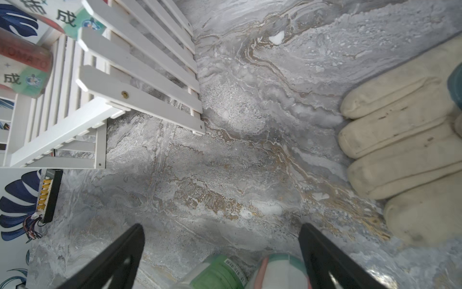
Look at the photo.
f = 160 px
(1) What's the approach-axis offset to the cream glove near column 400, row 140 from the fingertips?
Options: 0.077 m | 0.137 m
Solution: 0.077 m
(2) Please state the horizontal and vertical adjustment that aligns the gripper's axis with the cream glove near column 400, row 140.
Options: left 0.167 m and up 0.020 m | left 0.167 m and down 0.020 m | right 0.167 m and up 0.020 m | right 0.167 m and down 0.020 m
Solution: right 0.167 m and up 0.020 m
